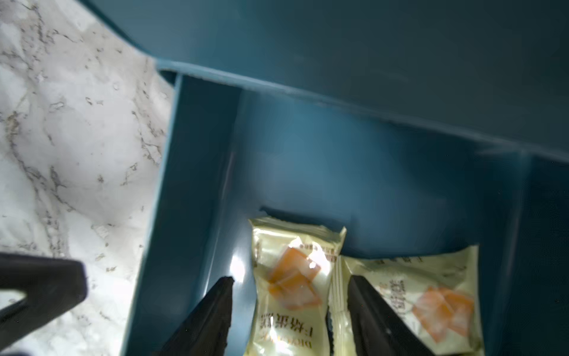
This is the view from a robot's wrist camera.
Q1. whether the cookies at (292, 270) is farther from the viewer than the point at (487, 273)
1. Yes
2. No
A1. 2.

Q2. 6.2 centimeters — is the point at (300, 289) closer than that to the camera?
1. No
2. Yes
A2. 1.

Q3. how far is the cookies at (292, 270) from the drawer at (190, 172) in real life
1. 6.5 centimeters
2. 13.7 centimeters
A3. 1.

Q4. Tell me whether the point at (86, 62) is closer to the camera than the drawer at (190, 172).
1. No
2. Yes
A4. 1.

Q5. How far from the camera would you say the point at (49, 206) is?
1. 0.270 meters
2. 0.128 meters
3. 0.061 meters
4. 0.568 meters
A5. 2.

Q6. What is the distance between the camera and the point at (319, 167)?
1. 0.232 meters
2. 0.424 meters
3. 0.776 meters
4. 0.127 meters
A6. 4.

